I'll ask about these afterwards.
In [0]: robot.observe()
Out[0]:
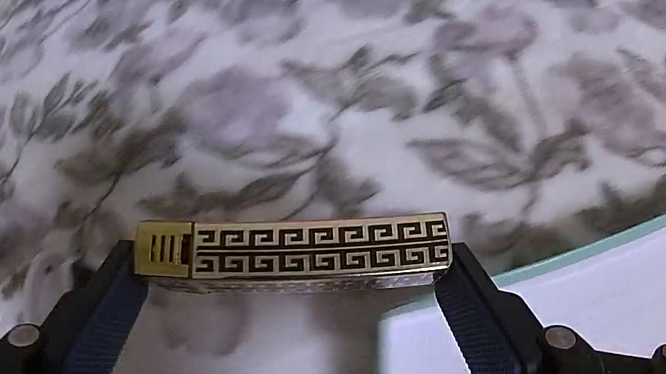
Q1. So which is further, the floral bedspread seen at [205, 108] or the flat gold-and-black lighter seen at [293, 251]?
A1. The floral bedspread.

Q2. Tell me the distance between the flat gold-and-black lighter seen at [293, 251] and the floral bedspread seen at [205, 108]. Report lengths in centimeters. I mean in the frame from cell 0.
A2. Approx. 14 centimeters.

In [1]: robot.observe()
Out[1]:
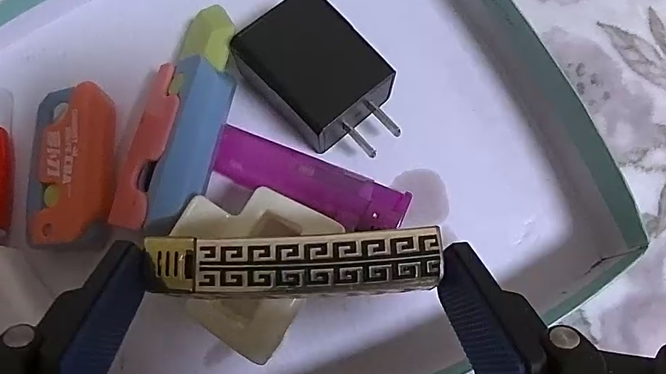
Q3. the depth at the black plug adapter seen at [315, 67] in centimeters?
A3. Approx. 16 centimeters.

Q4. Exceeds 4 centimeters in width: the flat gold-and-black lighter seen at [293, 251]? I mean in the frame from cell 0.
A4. No.

